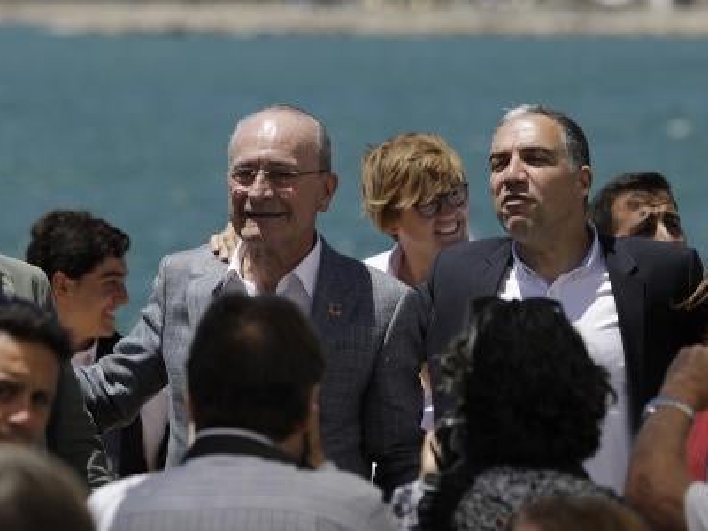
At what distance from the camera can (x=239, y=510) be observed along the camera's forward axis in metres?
7.18

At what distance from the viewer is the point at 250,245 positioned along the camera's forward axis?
10.5m

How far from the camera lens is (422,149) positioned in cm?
1309

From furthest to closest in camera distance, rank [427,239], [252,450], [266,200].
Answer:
[427,239] → [266,200] → [252,450]

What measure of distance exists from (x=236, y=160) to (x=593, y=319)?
3.05 feet

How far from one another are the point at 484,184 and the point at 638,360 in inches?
2564

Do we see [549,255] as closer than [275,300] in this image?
No

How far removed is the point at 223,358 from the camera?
24.3ft

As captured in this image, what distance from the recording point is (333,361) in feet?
33.7

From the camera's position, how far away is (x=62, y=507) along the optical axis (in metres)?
5.85

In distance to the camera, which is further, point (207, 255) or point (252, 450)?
point (207, 255)

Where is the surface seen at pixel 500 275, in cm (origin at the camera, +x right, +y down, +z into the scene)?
(33, 2, 1090)

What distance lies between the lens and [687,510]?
310 inches

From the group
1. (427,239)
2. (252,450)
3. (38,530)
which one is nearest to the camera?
(38,530)

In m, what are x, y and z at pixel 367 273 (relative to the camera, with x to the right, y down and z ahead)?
(0.03, 0.02, 10.53)

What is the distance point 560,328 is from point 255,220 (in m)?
2.41

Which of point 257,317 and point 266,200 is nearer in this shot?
point 257,317

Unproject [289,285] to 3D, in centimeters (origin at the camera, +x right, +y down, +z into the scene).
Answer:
(-14, 4, 1054)

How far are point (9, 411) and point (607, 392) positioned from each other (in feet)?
3.43

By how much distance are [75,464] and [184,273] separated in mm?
985

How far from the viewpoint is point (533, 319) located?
8.15 m

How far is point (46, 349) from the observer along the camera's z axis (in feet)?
26.4

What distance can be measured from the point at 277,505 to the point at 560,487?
0.74 metres
